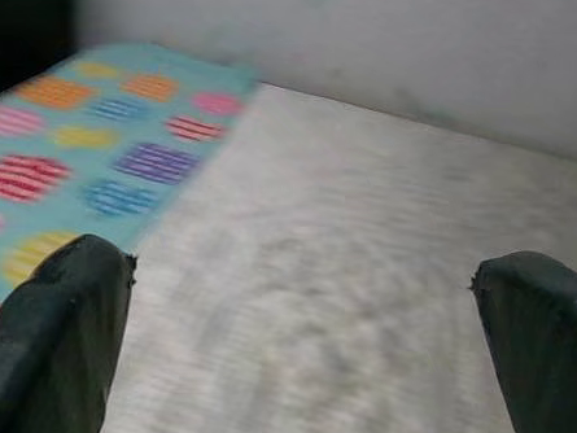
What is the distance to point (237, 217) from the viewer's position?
0.89 m

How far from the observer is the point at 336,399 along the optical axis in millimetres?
602

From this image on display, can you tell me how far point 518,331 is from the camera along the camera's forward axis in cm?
9.1

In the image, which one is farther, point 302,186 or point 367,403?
point 302,186

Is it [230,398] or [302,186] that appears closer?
[230,398]

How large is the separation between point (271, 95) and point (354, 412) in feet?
3.19

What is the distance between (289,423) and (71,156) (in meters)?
0.64

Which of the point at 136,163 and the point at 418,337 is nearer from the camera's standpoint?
the point at 418,337

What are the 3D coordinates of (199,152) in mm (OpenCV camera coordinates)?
(-178, -126, 1050)

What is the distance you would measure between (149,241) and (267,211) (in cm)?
22.0

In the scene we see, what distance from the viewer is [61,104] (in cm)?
110.2

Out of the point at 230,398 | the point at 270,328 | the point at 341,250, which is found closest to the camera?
the point at 230,398

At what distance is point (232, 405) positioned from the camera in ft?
1.87

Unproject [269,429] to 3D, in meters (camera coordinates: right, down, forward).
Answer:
(-0.021, 0.225, 0.551)

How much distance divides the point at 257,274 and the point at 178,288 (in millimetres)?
120

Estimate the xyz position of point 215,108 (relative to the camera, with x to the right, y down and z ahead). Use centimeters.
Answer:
(-17.0, -25.0, 123.9)

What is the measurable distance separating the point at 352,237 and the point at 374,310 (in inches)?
6.92

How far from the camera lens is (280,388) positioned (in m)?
0.60

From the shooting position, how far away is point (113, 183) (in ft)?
2.94

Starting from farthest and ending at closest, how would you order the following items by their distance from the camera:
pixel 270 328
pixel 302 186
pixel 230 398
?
pixel 302 186
pixel 270 328
pixel 230 398

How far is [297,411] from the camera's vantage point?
577 millimetres

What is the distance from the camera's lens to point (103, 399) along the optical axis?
0.09 meters

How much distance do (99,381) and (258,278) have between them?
2.231ft
